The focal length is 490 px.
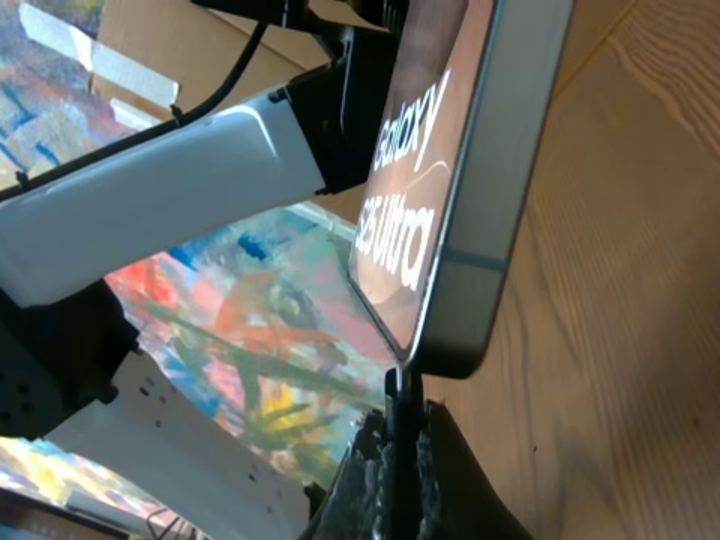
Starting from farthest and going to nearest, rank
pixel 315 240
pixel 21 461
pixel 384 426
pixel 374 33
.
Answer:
pixel 21 461 > pixel 315 240 > pixel 374 33 > pixel 384 426

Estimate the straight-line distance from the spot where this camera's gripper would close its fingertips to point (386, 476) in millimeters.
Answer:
22

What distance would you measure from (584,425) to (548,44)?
39.7cm

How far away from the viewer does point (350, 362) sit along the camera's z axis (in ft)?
3.744

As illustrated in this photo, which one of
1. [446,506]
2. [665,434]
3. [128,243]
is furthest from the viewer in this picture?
[665,434]

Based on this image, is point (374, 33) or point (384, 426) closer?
point (384, 426)

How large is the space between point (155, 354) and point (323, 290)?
48.6 centimetres

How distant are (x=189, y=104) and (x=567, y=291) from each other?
0.656 m

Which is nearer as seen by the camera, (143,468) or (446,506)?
(446,506)

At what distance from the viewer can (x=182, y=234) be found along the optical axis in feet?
0.871

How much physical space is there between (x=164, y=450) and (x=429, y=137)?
326 millimetres

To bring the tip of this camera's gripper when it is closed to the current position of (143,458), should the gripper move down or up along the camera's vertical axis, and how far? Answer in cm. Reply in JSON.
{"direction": "down", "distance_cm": 8.6}

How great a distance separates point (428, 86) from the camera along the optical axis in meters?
0.074

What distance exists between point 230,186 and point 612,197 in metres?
0.391

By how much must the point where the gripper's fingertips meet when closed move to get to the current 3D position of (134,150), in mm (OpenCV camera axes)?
(-118, -94, 153)

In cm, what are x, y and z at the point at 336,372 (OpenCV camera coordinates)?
(-5.3, 24.5, 117.2)

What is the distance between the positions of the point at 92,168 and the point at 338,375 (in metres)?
0.975

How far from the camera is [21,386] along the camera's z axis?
0.274 m

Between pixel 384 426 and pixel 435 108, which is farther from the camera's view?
pixel 384 426

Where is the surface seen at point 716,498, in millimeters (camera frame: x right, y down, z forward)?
(206, 133, 267)

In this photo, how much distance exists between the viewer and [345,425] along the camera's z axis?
130.3 cm

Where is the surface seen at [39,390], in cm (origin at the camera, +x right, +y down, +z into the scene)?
(-17.4, 6.6, 27.6)

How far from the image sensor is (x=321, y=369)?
117.0 cm

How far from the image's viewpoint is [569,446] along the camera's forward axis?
0.384m

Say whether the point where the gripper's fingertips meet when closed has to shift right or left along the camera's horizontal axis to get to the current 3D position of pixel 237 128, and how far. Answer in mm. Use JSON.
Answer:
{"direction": "left", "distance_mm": 64}

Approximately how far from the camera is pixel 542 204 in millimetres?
592

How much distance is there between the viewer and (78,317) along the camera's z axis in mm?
309
